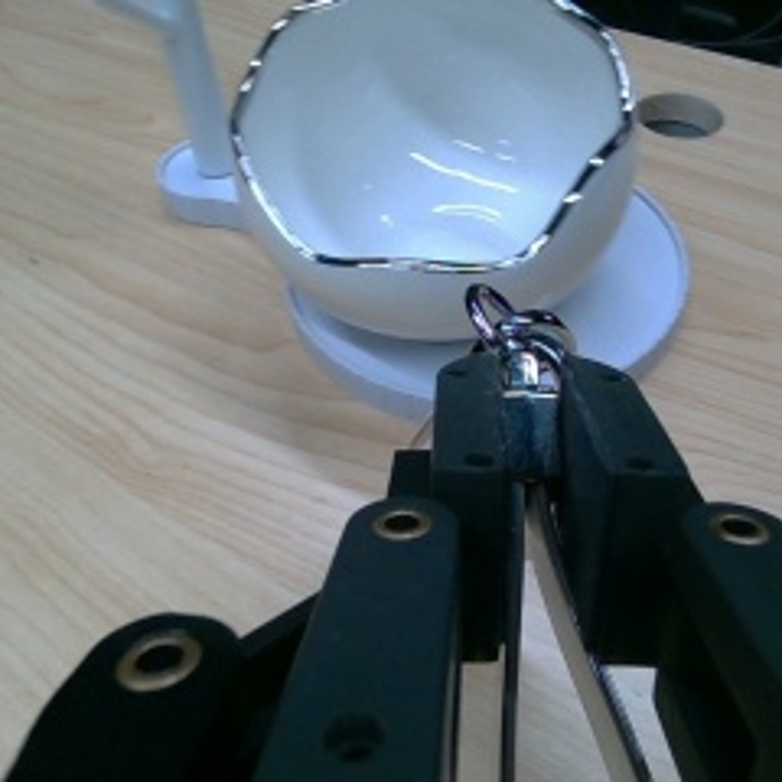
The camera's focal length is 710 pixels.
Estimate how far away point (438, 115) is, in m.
0.287
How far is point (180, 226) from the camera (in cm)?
33.6
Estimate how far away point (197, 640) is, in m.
0.060
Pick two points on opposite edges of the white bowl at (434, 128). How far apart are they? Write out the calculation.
True size ~ 12.2 cm
Opposite edges: (239, 171), (633, 171)
Apparent size = 633 - 239 = 394 px
